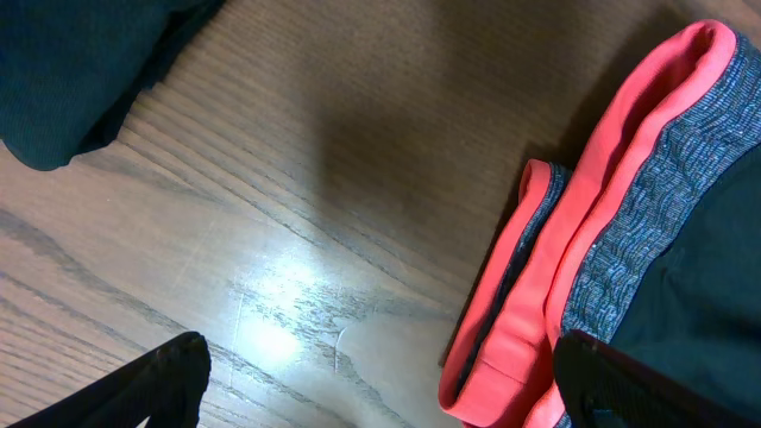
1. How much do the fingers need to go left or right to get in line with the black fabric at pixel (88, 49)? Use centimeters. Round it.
About 11 cm left, I think.
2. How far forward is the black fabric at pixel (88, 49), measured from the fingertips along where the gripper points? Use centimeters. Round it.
Estimated 8 cm.
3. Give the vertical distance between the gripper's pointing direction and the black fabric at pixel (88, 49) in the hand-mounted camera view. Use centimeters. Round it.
That's 6 cm up, gripper frame.
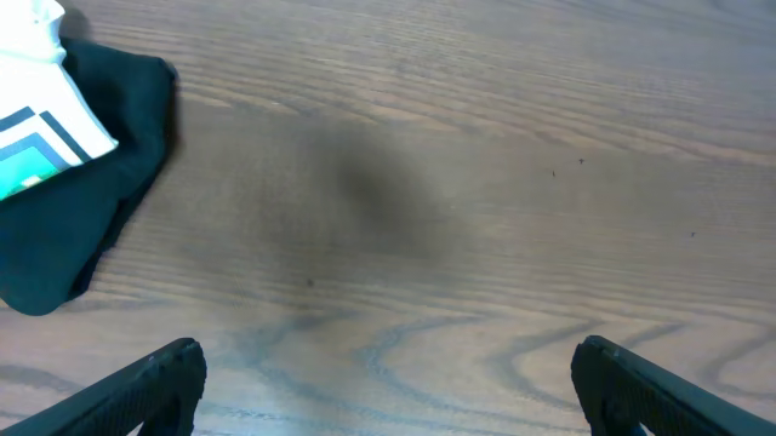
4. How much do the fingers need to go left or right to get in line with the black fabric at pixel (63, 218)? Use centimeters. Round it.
About 23 cm left, I think.
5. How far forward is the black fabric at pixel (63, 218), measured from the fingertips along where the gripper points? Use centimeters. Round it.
Estimated 17 cm.
